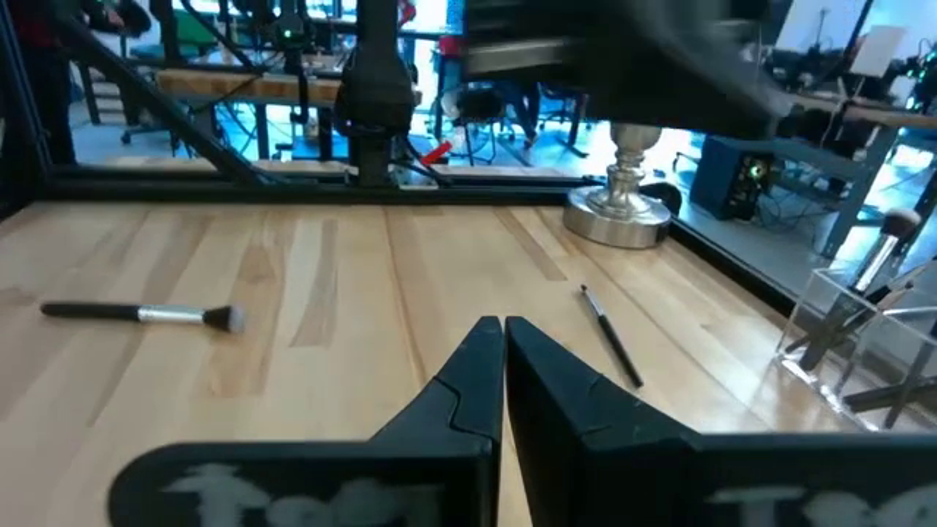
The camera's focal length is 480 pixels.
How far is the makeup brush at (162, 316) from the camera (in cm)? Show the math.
Real size ≈ 14.0 cm
Opposite edges: (44, 313), (243, 319)
Apparent size = sqrt((243 - 44)^2 + (319 - 313)^2) = 199 px
Depth = focal length * real size / apparent size = 480 * 14.0 / 199 = 33.8 cm
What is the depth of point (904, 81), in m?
2.689
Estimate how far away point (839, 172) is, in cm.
279.0
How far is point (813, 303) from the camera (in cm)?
35.2
